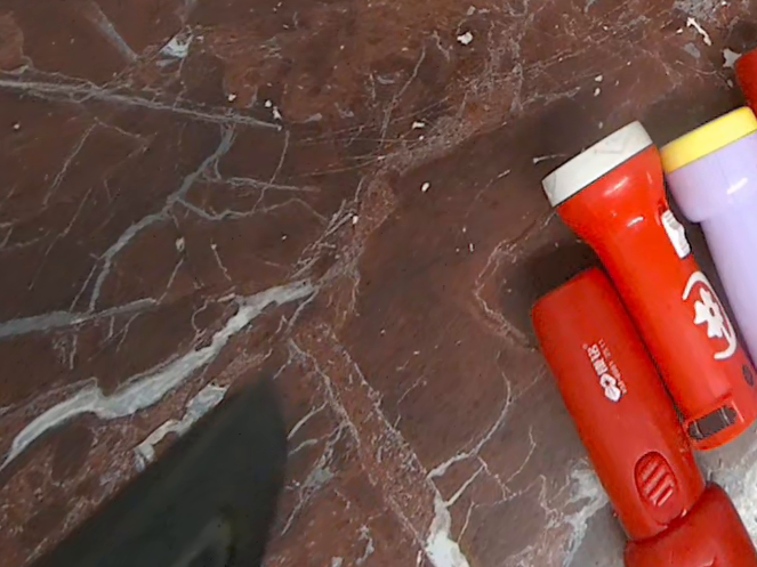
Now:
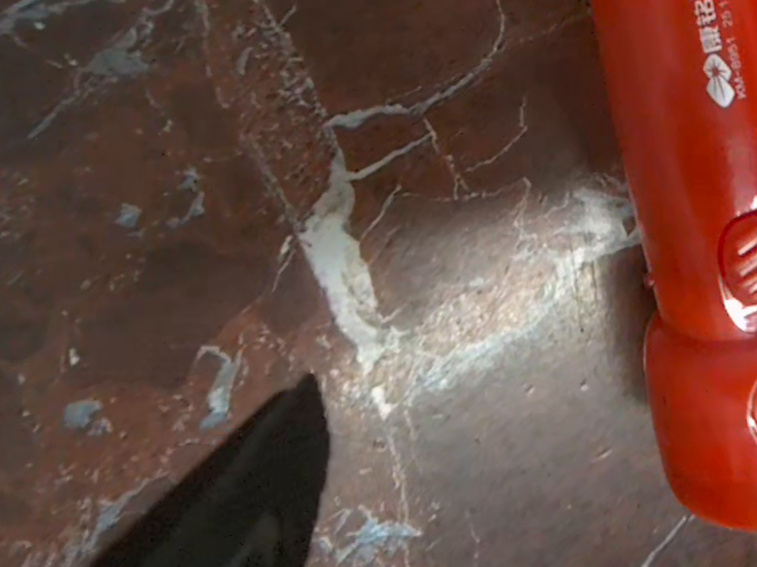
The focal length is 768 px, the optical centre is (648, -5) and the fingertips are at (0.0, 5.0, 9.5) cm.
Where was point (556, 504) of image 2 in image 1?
out of view
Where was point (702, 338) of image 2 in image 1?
[643, 537]
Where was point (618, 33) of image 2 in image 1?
[562, 375]
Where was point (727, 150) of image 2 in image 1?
[624, 423]
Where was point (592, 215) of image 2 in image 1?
[585, 486]
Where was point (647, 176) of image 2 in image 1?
[594, 451]
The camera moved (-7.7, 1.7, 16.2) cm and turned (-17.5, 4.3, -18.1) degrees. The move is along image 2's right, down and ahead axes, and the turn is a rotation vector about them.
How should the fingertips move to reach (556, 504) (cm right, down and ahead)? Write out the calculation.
Same point in image 1: out of view, so can't triangulate
Estimated depth ≈ 18.0 cm
Right of the camera ≈ -2.2 cm
Down from the camera ≈ 11.2 cm
Offset = (right, down, depth) - fingertips = (-2.2, 11.2, 18.0) - (0.0, 5.0, 9.5) = (-2.2, 6.2, 8.5) cm
If I closed now, would that point be between the fingertips? no
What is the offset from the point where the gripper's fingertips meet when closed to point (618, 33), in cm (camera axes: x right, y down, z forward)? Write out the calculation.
Same point in image 1: (562, 375)
Lens distortion: small
With the camera's turn undone = (562, 375) rotated by (17.5, -4.3, 18.1) degrees = (443, 72)
Parallax in x = 443 - 618 = -175 px
Pixels from centre = 443 - 648 = -205 px
Depth = (focal length · move right - pixels from centre · move ahead) / parallax = (768 · (-7.7) - (-205) · 16.2) / (-175) = (-5913.6 - (-3321)) / (-175) = -2592.6 / (-175) = 14.8 cm
Right of the camera = (x - centre x) · depth / focal length = (618 - 648) · 14.8 / 768 = -0.6 cm
Down from the camera = (y - centre y) · depth / focal length = (33 - (-5)) · 14.8 / 768 = 0.7 cm
Offset = (right, down, depth) - fingertips = (-0.6, 0.7, 14.8) - (0.0, 5.0, 9.5) = (-0.6, -4.3, 5.3) cm
If I closed now, would that point be between the fingertips? no
